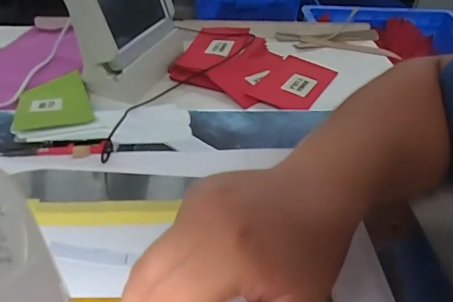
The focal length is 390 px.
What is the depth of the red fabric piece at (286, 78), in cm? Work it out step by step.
Opposite edges: (246, 93), (337, 73)
Physical size: about 13.2 cm
Apparent size = sqrt((337 - 246)^2 + (93 - 73)^2) = 93 px
Distance from the camera = focal length * physical size / apparent size = 390 * 13.2 / 93 = 55.4 cm
